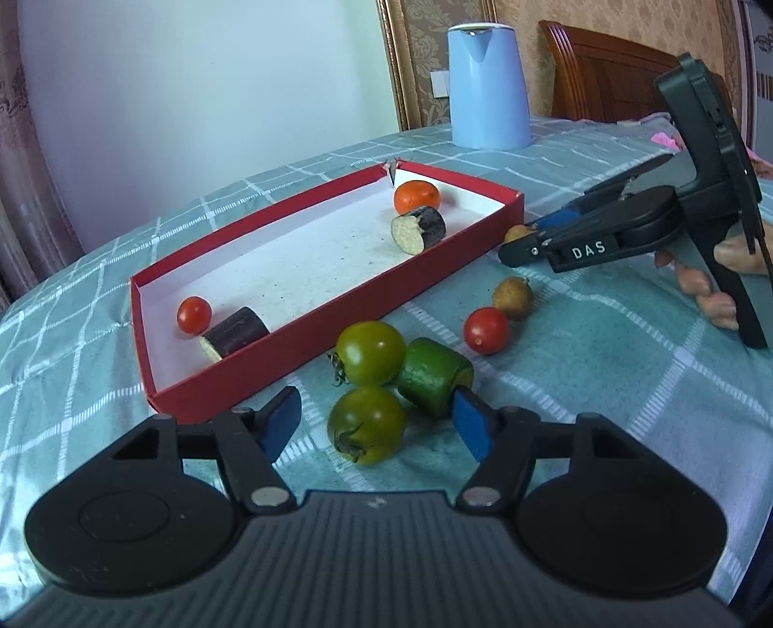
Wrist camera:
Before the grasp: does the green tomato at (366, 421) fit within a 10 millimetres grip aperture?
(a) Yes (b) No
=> b
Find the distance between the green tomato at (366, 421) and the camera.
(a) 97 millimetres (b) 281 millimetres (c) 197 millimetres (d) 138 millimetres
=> d
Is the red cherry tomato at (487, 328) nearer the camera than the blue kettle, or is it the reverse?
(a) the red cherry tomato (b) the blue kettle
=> a
